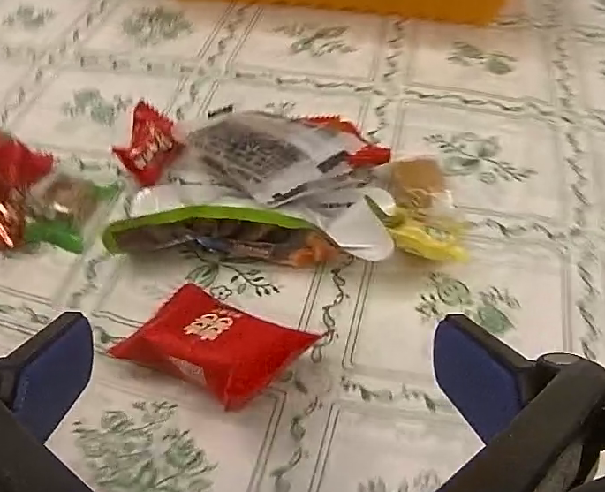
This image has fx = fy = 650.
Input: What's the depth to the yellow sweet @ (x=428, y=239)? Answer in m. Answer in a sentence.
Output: The camera is 0.249 m from the yellow sweet @ (x=428, y=239).
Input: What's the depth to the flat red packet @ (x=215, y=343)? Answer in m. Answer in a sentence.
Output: The camera is 0.213 m from the flat red packet @ (x=215, y=343).
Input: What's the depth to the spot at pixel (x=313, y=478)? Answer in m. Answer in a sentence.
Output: The camera is 0.210 m from the spot at pixel (x=313, y=478).
